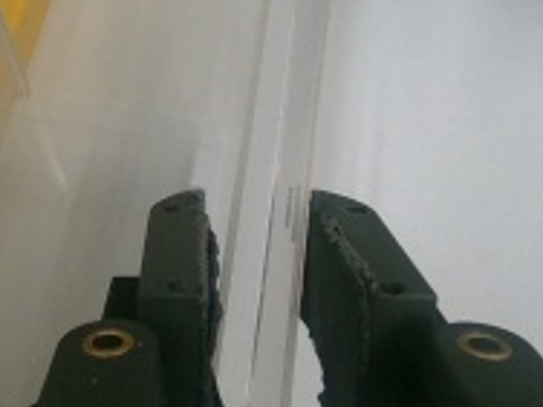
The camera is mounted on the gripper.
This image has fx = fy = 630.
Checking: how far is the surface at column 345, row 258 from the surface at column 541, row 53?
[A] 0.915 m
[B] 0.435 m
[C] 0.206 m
C
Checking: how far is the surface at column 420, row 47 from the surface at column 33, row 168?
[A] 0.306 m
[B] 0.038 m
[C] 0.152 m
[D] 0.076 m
C
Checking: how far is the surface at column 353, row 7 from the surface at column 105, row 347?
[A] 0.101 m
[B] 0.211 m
B
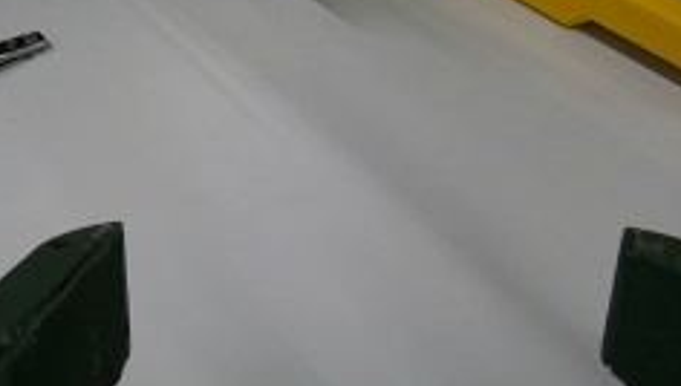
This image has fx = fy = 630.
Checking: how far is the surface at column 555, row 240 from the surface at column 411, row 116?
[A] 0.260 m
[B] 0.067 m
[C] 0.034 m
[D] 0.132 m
B
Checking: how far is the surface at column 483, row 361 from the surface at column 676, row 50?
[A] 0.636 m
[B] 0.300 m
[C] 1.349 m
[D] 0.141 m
D
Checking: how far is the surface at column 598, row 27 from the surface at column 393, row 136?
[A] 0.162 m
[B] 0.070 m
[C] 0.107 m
C
